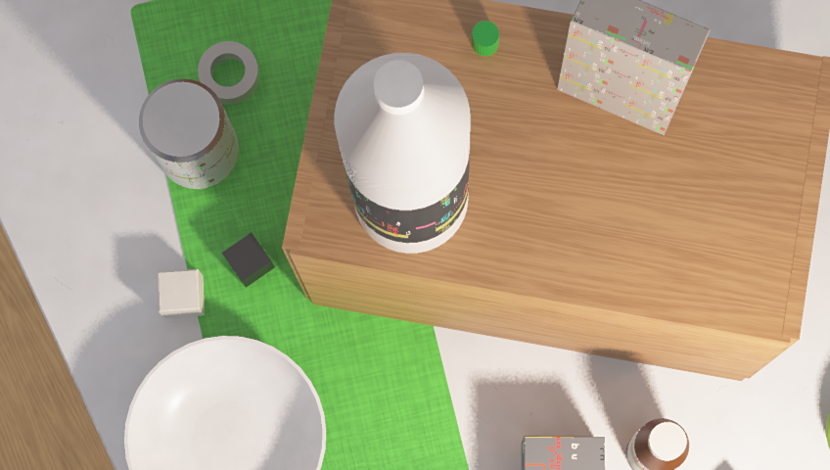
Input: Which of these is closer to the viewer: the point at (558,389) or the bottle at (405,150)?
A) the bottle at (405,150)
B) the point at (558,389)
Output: A)
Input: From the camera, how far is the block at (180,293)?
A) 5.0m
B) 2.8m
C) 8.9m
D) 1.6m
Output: D)
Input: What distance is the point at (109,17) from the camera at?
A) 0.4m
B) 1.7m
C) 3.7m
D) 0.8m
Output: B)
